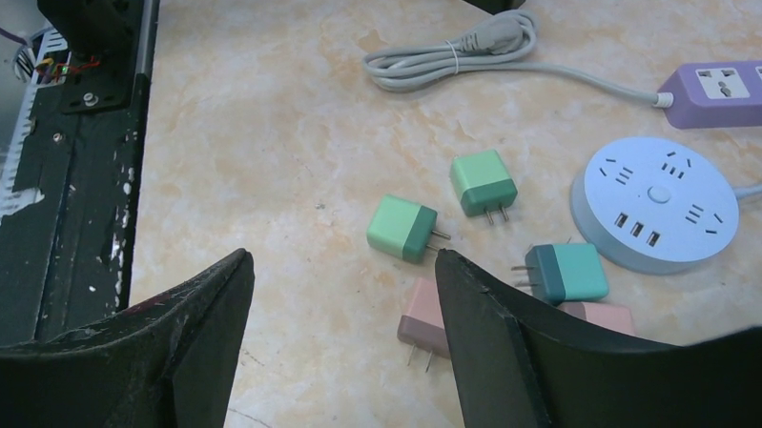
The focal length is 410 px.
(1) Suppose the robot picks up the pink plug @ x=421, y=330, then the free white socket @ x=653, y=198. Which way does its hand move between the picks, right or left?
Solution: right
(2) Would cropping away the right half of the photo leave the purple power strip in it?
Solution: no
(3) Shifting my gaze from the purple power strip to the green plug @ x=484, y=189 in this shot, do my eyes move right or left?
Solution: left
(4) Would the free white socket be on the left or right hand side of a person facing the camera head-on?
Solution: left
